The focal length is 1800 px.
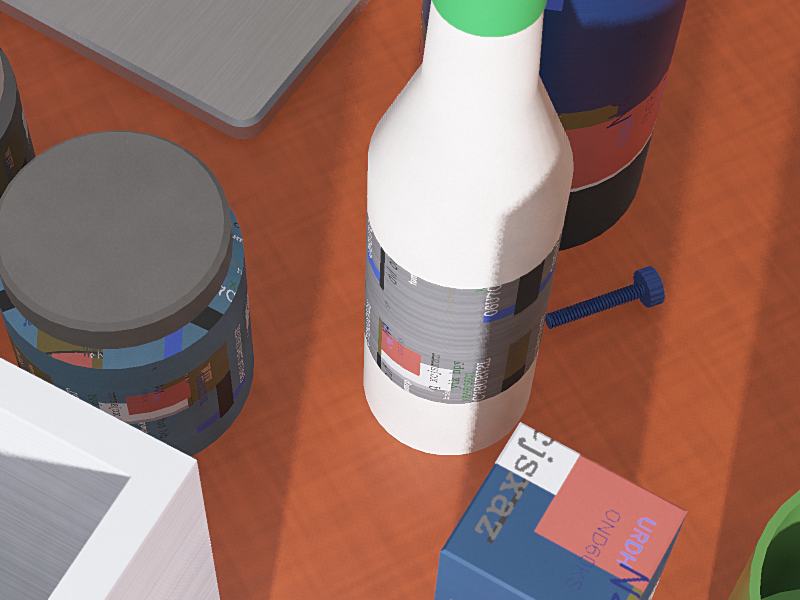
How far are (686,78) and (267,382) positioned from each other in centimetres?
21.2

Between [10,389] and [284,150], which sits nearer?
[10,389]

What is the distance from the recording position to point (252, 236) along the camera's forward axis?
67.1cm

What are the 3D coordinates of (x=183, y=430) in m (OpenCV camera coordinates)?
(-0.072, 0.044, 0.600)

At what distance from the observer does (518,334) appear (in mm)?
565

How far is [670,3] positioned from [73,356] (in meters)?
0.217

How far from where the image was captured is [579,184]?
0.634 meters

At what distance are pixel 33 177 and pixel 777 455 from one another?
27.3cm

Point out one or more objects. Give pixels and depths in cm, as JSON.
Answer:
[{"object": "bolt", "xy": [640, 289], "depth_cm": 65.3}]

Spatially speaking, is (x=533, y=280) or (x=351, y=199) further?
(x=351, y=199)

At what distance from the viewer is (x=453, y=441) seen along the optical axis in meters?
0.619

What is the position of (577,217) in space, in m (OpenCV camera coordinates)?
(0.065, -0.030, 0.654)

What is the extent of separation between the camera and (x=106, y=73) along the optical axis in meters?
0.707

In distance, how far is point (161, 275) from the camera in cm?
54.6

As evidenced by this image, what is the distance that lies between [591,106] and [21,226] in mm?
188

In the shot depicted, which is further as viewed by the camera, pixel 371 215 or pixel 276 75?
pixel 276 75

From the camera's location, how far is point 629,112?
1.994 ft

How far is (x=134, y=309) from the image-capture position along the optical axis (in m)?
0.540
